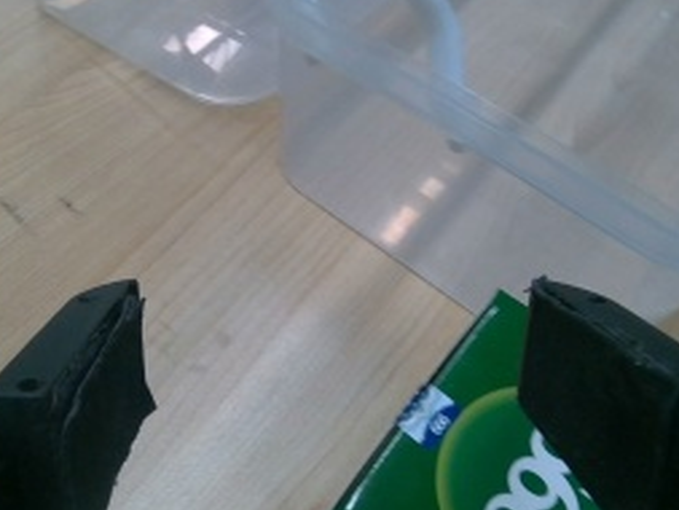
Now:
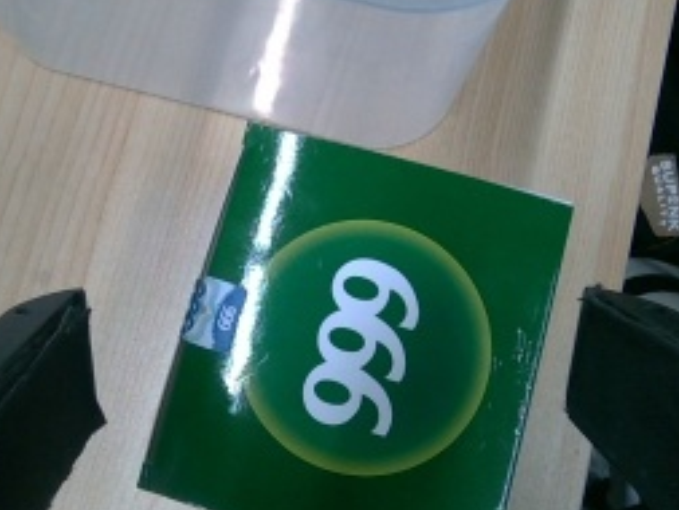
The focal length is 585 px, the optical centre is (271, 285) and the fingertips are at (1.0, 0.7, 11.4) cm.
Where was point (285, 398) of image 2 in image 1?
[469, 509]
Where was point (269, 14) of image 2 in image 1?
[501, 209]
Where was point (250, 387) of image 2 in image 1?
[442, 488]
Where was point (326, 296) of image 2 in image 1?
[524, 441]
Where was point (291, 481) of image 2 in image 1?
out of view
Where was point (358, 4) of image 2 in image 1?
[603, 232]
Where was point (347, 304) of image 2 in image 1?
[540, 455]
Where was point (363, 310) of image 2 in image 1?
[553, 465]
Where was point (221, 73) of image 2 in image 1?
[435, 245]
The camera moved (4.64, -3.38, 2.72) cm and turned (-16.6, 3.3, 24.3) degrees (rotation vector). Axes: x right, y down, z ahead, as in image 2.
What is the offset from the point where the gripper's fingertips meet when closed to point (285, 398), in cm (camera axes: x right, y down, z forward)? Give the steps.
Same point in image 1: (469, 509)
Lens distortion: small
Corrected for the turn = (469, 509) rotated by (16.6, -3.3, -24.3) degrees = (460, 246)
Parallax in x = 460 − 285 = 175 px
Pixels from centre = 460 − 271 = 189 px
Depth = (focal length × move right − pixels from centre × move ahead) ÷ parallax = (585 × 4.64 − 189 × 2.72) ÷ 175 = (2714.4 − 514.08) ÷ 175 = 2200.32 ÷ 175 = 12.6 cm
Right of the camera = (x − centre x) × depth ÷ focal length = (285 − 271) × 12.6 ÷ 585 = 0.3 cm
Down from the camera = (y − centre y) × depth ÷ focal length = (398 − 285) × 12.6 ÷ 585 = 2.4 cm
Offset = (right, down, depth) − fingertips = (0.3, 2.4, 12.6) − (1.0, 0.7, 11.4) = (-0.7, 1.7, 1.2) cm
Is that point where the fingertips would close? no
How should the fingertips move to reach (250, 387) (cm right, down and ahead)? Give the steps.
Same point in image 1: (442, 488)
Lens distortion: small
Corrected for the turn = (442, 488) rotated by (16.6, -3.3, -24.3) degrees = (431, 239)
Parallax in x = 431 − 250 = 181 px
Pixels from centre = 431 − 271 = 160 px
Depth = (focal length × move right − pixels from centre × move ahead) ÷ parallax = (585 × 4.64 − 160 × 2.72) ÷ 181 = (2714.4 − 435.2) ÷ 181 = 2279.2 ÷ 181 = 12.6 cm
Right of the camera = (x − centre x) × depth ÷ focal length = (250 − 271) × 12.6 ÷ 585 = -0.5 cm
Down from the camera = (y − centre y) × depth ÷ focal length = (387 − 285) × 12.6 ÷ 585 = 2.2 cm
Offset = (right, down, depth) − fingertips = (-0.5, 2.2, 12.6) − (1.0, 0.7, 11.4) = (-1.5, 1.5, 1.2) cm
Is that point where the fingertips would close? maybe
